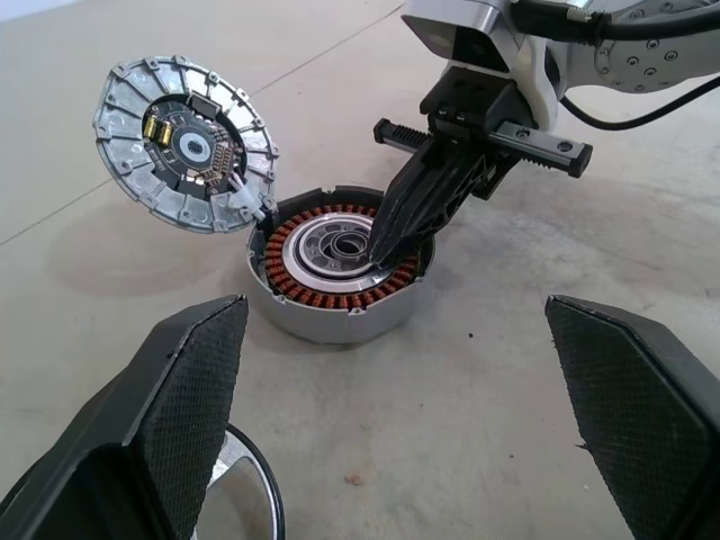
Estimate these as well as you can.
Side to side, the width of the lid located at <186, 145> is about eighty-eight millimetres.
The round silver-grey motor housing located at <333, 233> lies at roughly two hundred thirty millimetres from the camera.
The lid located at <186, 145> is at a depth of two hundred fourteen millimetres.
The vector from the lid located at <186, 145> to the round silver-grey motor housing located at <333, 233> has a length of eighty-four millimetres.
